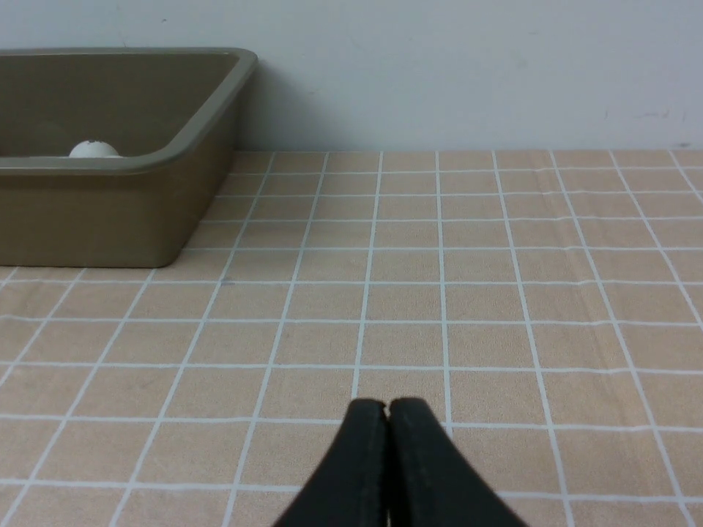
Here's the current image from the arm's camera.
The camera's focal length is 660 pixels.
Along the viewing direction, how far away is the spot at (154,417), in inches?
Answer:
Roughly 13.2 in from the viewpoint.
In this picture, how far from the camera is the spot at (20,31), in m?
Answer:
Roughly 0.585 m.
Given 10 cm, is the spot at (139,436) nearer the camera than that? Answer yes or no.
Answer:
no
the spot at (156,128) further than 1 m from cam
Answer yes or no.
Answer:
no
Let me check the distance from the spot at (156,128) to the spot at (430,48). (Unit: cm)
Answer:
It comes to 24.5 cm.
